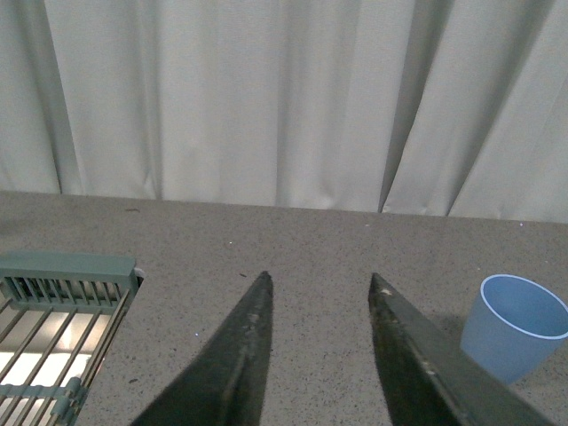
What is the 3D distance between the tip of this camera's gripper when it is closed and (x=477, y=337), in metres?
0.329

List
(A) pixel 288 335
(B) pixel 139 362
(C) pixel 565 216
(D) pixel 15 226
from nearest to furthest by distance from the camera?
(B) pixel 139 362 < (A) pixel 288 335 < (D) pixel 15 226 < (C) pixel 565 216

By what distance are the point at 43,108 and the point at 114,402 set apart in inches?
19.03

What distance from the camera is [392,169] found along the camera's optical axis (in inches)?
23.88

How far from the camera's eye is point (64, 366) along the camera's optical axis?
15.16 inches

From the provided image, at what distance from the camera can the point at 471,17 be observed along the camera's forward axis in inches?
18.49

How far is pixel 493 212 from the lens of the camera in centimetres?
65.2

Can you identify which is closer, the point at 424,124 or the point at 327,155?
the point at 424,124

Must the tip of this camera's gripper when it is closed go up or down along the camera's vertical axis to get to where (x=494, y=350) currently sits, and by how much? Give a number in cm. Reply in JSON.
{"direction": "down", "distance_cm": 10.8}

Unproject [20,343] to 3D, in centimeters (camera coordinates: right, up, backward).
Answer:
(-31.1, -14.8, -41.5)

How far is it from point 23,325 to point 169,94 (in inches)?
14.53

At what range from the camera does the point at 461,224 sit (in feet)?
2.096

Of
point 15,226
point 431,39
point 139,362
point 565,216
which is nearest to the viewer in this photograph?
point 139,362

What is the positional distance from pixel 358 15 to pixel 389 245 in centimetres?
33.9

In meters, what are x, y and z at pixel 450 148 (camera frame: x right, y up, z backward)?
(0.277, 0.116, -0.585)

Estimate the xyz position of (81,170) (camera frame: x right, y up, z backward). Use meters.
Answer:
(-0.346, 0.082, -0.602)

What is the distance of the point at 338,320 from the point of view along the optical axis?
0.439 metres

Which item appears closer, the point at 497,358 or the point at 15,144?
the point at 497,358

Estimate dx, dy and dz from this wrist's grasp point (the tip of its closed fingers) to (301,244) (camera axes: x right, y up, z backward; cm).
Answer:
(1.8, -2.2, -45.9)

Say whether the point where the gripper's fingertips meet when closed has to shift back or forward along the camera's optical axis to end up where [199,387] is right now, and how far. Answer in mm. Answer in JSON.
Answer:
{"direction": "back", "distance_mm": 41}

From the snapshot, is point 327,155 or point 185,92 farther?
point 327,155

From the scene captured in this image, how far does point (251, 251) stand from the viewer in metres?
0.537

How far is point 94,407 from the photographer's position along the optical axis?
1.092 feet

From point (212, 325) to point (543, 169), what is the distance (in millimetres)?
604

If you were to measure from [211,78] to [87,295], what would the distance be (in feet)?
1.149

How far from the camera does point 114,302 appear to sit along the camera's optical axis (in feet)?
1.552

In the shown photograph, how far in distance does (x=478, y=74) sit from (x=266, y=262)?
1.365 ft
